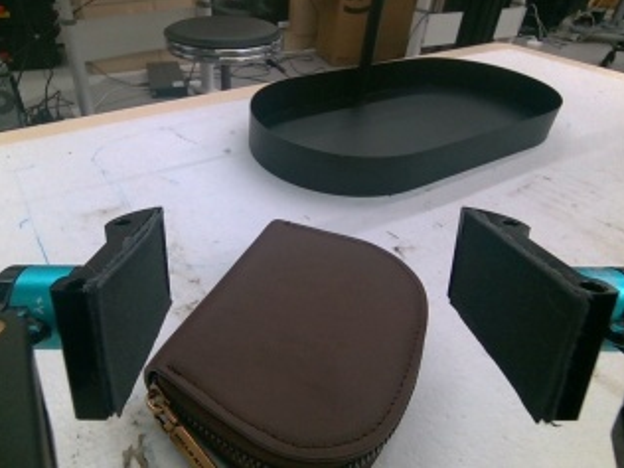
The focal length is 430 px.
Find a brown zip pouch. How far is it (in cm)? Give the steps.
Location: (283, 374)
Endpoints: (213, 290), (386, 441)
Span in pixels = sqrt((386 - 213)**2 + (441 - 290)**2) = 230 px
Actual span ~ 8.3 cm
Depth = focal length * actual span / span in pixels = 430 * 8.3 / 230 = 15.5 cm
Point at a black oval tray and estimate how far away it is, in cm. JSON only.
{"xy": [443, 115], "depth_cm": 41.0}
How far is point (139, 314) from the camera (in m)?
0.09
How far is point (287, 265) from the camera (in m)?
0.19
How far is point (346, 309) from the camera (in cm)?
17.0
